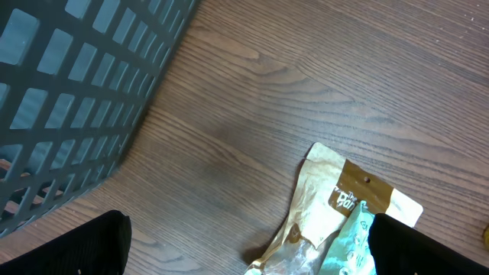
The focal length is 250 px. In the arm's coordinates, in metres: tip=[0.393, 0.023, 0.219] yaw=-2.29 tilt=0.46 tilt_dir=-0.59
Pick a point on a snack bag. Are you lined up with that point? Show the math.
Snack bag: pixel (335, 184)
Spot straight below the gripper: (256, 164)
Offset right in the image ≈ 0.092 m
Offset up in the image ≈ -0.019 m
Image right, in the arm's axes = (cos(yaw), sin(yaw)) = (cos(-2.29), sin(-2.29)) = (-0.659, -0.752)
Image up, in the arm's axes = (-sin(yaw), cos(yaw)) = (0.752, -0.659)
Move = offset right × image right + offset up × image up = 0.092 × (-0.659, -0.752) + (-0.019) × (0.752, -0.659) = (-0.075, -0.057) m
Target = tip + move = (0.393, 0.023) + (-0.075, -0.057) = (0.318, -0.034) m
Length of the move = √((-0.075)² + (-0.057)²) = 0.094 m
Lined up (within 0.02 m)? 0.094 ≥ 0.02, so no
